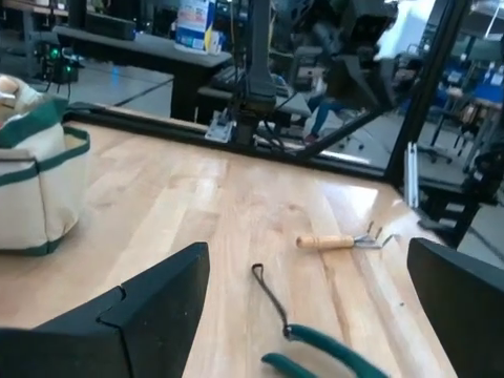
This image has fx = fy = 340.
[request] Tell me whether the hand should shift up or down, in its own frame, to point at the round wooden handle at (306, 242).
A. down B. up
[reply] A
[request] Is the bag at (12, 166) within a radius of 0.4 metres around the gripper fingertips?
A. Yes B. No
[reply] A
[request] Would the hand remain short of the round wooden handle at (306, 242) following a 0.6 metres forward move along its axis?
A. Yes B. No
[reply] B
